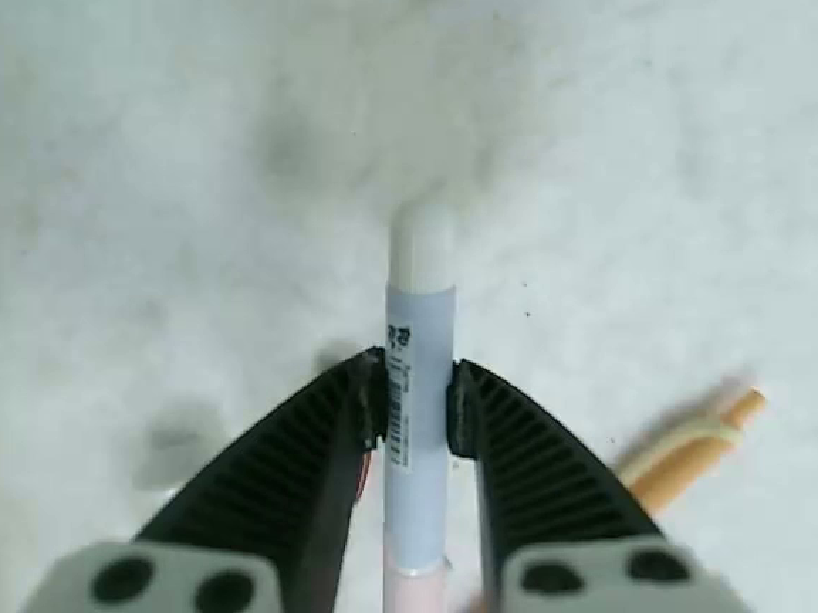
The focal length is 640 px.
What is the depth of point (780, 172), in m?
0.175
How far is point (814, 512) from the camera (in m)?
0.220
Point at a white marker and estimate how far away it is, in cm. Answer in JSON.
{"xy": [419, 290], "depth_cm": 12.8}
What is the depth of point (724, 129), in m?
0.169
